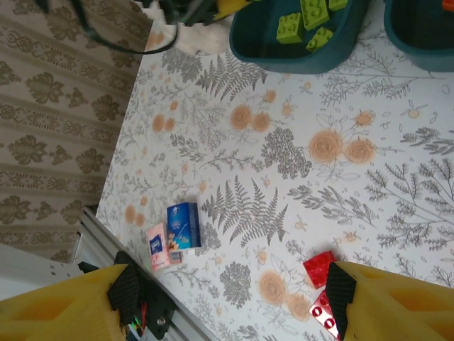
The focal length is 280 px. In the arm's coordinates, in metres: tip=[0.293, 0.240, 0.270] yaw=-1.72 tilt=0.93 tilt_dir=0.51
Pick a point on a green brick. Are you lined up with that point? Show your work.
Green brick: at (316, 15)
Spot straight below the gripper: (386, 248)
Error right in the image: about -0.036 m
Error up in the image: about 0.292 m
Image right, in the arm's axes = (cos(yaw), sin(yaw)) = (cos(-1.72), sin(-1.72)) = (-0.149, -0.989)
Image up, in the arm's axes = (-sin(yaw), cos(yaw)) = (0.989, -0.149)
Move = error right * image right + error up * image up = -0.036 * (-0.149, -0.989) + 0.292 * (0.989, -0.149) = (0.294, -0.008) m
New position = tip + move = (0.293, 0.240) + (0.294, -0.008) = (0.587, 0.232) m
Distance to move = sqrt(0.294^2 + (-0.008)^2) = 0.294 m
Lined up (within 0.02 m)? 0.294 >= 0.02, so no
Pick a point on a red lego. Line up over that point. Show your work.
Red lego: at (317, 266)
Spot straight below the gripper: (386, 248)
Error right in the image: about -0.068 m
Error up in the image: about -0.018 m
Image right, in the arm's axes = (cos(yaw), sin(yaw)) = (cos(-1.72), sin(-1.72)) = (-0.149, -0.989)
Image up, in the arm's axes = (-sin(yaw), cos(yaw)) = (0.989, -0.149)
Move = error right * image right + error up * image up = -0.068 * (-0.149, -0.989) + (-0.018) * (0.989, -0.149) = (-0.008, 0.070) m
New position = tip + move = (0.293, 0.240) + (-0.008, 0.070) = (0.285, 0.310) m
Distance to move = sqrt((-0.008)^2 + 0.070^2) = 0.070 m
Lined up already (within 0.02 m)? 0.070 >= 0.02, so no
